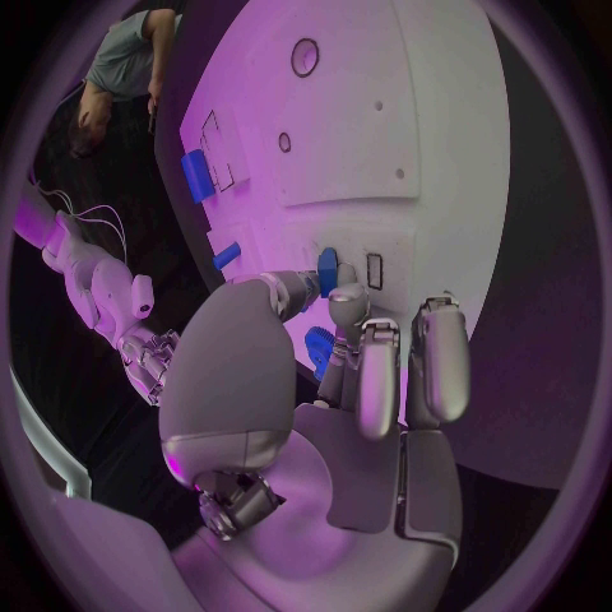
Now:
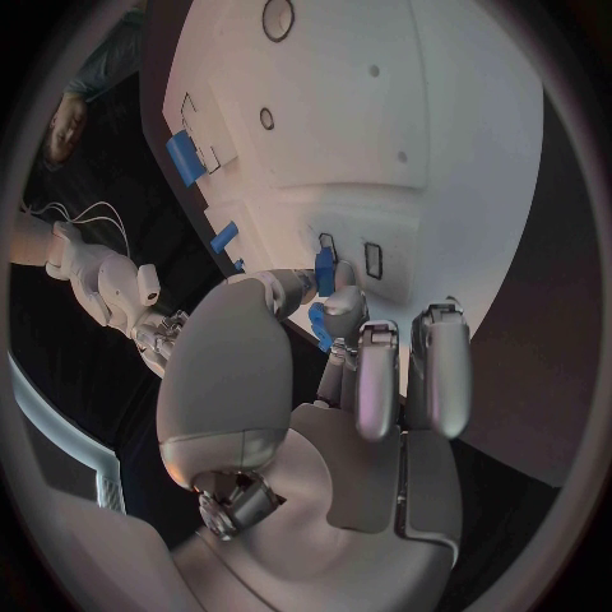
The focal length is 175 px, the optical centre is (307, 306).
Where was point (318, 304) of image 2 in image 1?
[315, 328]
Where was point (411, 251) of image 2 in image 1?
[408, 256]
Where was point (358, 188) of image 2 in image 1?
[362, 204]
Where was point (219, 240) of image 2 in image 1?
[220, 258]
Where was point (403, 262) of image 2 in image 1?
[402, 267]
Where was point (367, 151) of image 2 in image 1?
[371, 169]
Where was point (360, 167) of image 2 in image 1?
[365, 184]
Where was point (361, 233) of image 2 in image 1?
[364, 244]
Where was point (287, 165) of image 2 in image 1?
[299, 184]
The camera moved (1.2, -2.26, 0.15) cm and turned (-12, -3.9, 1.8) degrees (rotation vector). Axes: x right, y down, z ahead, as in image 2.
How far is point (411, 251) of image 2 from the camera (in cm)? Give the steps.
Match in image 1: (408, 256)
Lens distortion: too large to triangulate
Depth ≈ 8.4 cm
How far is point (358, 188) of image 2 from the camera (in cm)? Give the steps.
Match in image 1: (362, 204)
Lens distortion: too large to triangulate
Depth ≈ 8.7 cm
